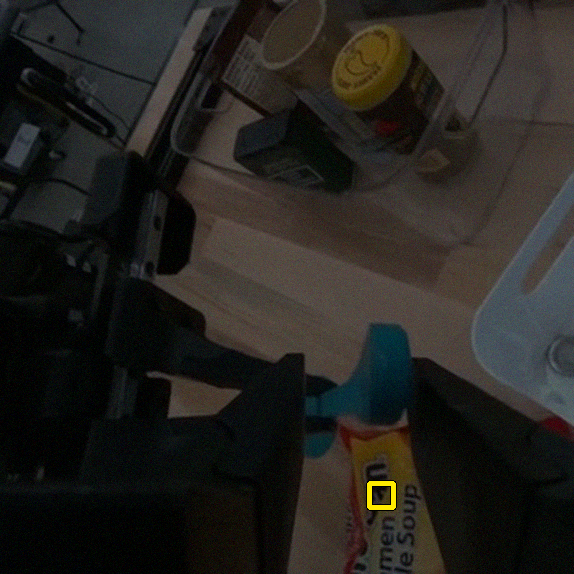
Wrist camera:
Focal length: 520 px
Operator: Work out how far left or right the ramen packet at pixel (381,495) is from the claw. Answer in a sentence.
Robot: Measured left/right from the fingertips, the ramen packet at pixel (381,495) sits 0.025m right.
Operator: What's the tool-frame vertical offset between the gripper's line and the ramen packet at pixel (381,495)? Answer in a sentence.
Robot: In the end effector frame, the vertical misalignment between the approach axis and the ramen packet at pixel (381,495) is 0.130m down.
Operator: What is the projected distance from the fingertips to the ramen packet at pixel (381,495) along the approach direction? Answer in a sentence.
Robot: For the fingertips to be even with the ramen packet at pixel (381,495), the arm must advance 0.109m.
